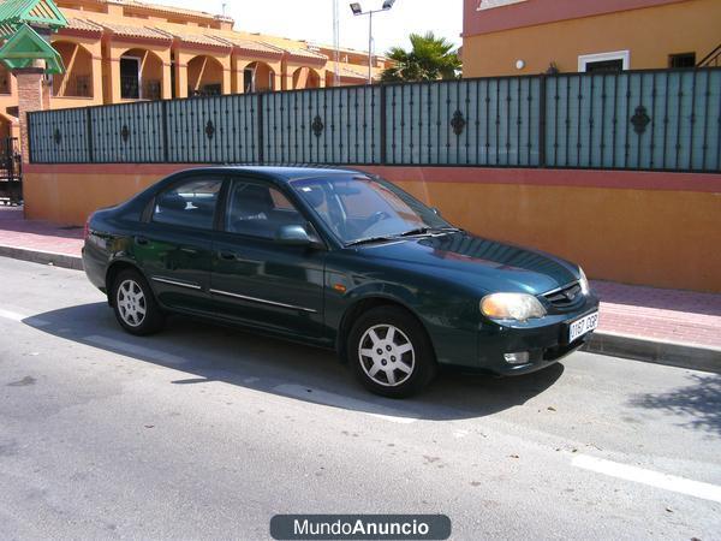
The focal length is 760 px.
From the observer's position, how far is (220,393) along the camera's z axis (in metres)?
5.46

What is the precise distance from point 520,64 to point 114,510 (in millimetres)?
13447

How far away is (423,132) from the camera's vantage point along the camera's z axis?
1079 centimetres

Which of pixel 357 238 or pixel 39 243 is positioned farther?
pixel 39 243

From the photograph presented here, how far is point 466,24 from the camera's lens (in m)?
16.1

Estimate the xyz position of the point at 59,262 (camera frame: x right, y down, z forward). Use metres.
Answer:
(-4.67, -0.12, 11.72)

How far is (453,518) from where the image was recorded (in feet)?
11.9

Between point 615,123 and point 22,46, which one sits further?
point 22,46

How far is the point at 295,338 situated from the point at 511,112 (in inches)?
216

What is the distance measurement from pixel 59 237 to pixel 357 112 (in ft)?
21.2

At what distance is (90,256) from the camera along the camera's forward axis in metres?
7.34

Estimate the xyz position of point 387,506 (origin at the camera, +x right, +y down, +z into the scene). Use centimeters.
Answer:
(13, 116, 371)

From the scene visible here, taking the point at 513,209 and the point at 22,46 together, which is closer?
the point at 513,209

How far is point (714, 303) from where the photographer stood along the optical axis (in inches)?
318

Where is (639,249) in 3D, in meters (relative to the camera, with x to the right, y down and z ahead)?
(3.30, -0.25, 8.93)

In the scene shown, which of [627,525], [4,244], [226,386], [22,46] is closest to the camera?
[627,525]

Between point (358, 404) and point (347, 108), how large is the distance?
7236 millimetres

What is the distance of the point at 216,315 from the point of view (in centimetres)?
625

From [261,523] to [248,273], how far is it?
2659 mm

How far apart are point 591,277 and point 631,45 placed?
6.14 meters

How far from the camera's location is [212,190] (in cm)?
641

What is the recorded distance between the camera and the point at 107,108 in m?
15.6

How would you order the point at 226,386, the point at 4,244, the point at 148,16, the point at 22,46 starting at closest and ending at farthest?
1. the point at 226,386
2. the point at 4,244
3. the point at 22,46
4. the point at 148,16
